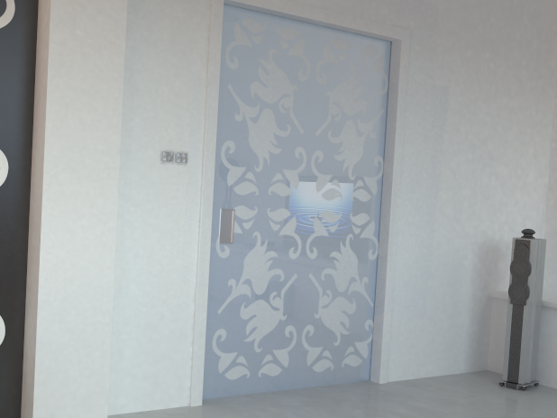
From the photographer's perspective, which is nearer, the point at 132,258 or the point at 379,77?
the point at 132,258

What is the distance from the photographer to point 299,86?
17.5ft

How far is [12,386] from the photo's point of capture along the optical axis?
169 inches

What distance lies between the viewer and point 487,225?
6.29 m

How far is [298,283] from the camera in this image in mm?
5405

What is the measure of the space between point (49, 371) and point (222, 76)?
6.68ft

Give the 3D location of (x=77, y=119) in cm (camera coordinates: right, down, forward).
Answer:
(-104, -46, 423)

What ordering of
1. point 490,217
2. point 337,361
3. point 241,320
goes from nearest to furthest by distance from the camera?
point 241,320 → point 337,361 → point 490,217

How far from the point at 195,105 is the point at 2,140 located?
1.13 meters

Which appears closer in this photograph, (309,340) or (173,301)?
(173,301)

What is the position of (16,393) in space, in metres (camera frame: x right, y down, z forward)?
(-1.39, 0.98, 4.31)

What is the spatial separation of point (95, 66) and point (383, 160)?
7.59ft

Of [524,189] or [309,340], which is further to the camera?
[524,189]

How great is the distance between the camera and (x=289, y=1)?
5134mm

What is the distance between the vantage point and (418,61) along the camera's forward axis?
5.79 m

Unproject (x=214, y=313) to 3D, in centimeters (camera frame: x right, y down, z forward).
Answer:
(-40, 66, 505)

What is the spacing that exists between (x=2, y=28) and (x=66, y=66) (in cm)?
37

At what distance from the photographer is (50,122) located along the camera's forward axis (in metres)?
4.15

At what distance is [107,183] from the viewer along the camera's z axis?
14.2ft

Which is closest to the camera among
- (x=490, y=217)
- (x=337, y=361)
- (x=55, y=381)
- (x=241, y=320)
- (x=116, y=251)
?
(x=55, y=381)

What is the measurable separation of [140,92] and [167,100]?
0.56ft

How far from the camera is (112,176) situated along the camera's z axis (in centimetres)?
434

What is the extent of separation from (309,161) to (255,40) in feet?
2.85
